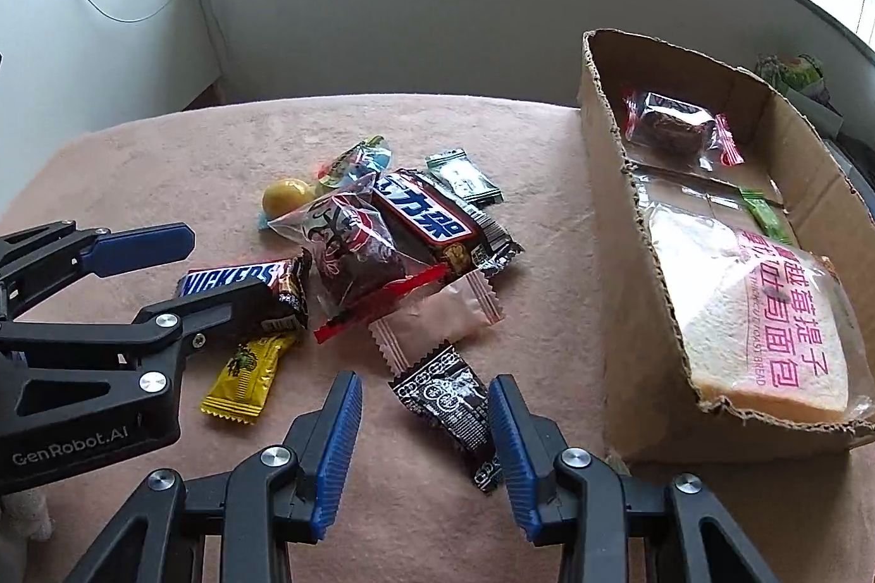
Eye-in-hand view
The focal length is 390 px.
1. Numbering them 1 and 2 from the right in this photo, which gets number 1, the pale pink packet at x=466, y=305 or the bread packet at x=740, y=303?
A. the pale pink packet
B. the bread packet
B. the bread packet
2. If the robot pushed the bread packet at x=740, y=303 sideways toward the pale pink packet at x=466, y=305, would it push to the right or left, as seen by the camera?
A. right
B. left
B. left
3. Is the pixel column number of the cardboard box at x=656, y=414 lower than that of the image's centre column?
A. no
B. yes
A. no
